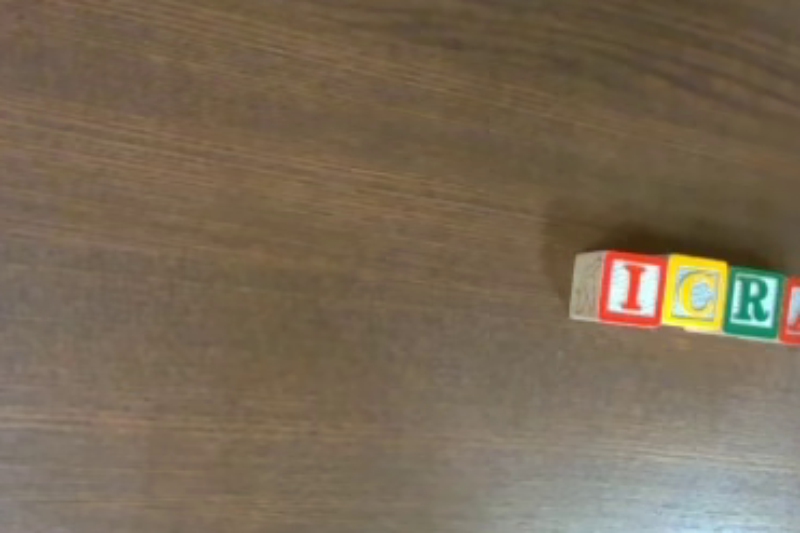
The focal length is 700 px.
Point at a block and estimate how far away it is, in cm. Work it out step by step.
Position in the image: (697, 275)
Opposite edges: (692, 328), (699, 257)
Size in pixels = √((699 - 692)² + (328 - 257)²) = 71 px
Real size ≈ 3.1 cm
Distance from the camera = focal length × real size / size in pixels = 700 × 3.1 / 71 = 30.6 cm
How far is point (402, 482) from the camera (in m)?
0.304
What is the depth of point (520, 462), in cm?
32.0
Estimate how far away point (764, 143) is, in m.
0.343
